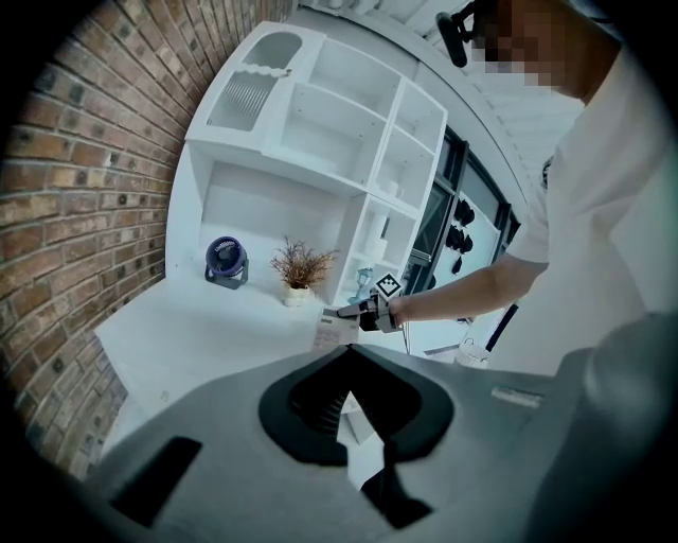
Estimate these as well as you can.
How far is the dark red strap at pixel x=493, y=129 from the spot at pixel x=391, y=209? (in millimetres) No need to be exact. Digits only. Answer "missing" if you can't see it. missing
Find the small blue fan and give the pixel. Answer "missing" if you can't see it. x=225, y=261
